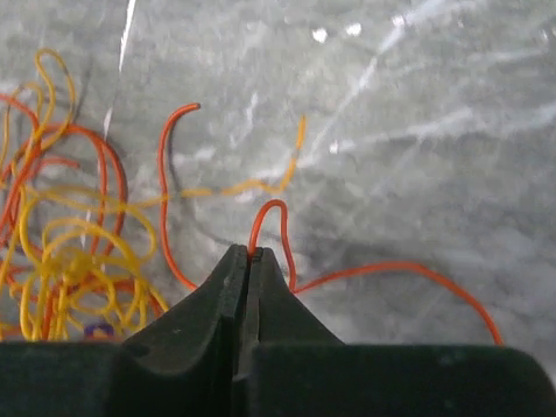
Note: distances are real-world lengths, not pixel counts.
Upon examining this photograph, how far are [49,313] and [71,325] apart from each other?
0.01 metres

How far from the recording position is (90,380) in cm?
3.2

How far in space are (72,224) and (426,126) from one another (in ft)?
0.46

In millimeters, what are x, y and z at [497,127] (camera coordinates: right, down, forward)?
(64, -24, 147)

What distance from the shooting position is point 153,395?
43 millimetres

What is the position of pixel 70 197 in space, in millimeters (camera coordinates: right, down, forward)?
(-82, -4, 199)

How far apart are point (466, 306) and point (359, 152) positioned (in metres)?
0.06

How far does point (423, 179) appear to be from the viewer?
15.6 centimetres

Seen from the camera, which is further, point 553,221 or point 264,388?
point 553,221

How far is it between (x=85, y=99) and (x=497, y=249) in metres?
0.15

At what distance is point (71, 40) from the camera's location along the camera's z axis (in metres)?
0.18

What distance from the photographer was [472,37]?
5.70 inches

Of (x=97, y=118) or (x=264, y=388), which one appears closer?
(x=264, y=388)

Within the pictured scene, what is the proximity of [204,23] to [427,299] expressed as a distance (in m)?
0.12

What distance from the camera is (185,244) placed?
186 mm

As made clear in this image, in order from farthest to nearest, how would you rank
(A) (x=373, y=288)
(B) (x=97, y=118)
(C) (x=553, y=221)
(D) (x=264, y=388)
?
(B) (x=97, y=118), (A) (x=373, y=288), (C) (x=553, y=221), (D) (x=264, y=388)

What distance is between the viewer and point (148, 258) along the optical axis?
19.3 cm

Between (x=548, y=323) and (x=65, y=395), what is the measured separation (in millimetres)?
156

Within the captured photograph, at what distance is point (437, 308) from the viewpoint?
0.534 feet

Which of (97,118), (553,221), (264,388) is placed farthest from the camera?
(97,118)

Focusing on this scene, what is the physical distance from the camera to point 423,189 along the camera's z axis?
15.7 centimetres

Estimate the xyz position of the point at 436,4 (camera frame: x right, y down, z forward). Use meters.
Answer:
(0.046, -0.060, 0.146)

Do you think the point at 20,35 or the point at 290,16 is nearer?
the point at 290,16
